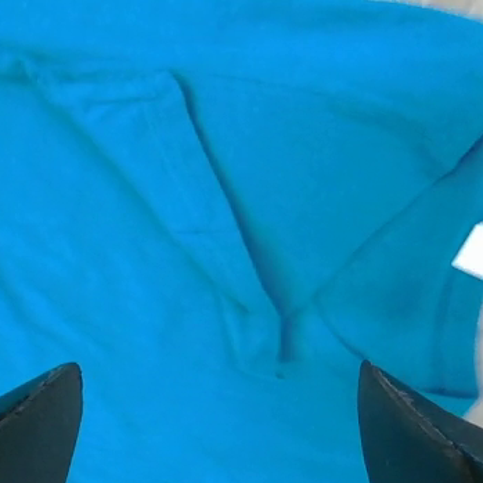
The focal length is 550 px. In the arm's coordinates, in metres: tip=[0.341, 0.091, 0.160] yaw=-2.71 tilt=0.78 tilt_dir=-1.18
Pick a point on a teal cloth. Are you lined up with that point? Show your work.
Teal cloth: at (205, 191)
Where the gripper would land if lowered vertically: (219, 319)
Offset right in the picture ≈ -0.007 m
Offset up in the picture ≈ 0.068 m
Picture right, in the arm's axes = (cos(yaw), sin(yaw)) = (cos(-2.71), sin(-2.71)) = (-0.908, -0.418)
Picture up, in the arm's axes = (-sin(yaw), cos(yaw)) = (0.418, -0.908)
Move = offset right × picture right + offset up × picture up = -0.007 × (-0.908, -0.418) + 0.068 × (0.418, -0.908) = (0.035, -0.059) m
Target = tip + move = (0.341, 0.091) + (0.035, -0.059) = (0.376, 0.032) m
Distance to move = √(0.035² + (-0.059)²) = 0.069 m
Lined up (within 0.02 m)? 0.069 ≥ 0.02, so no
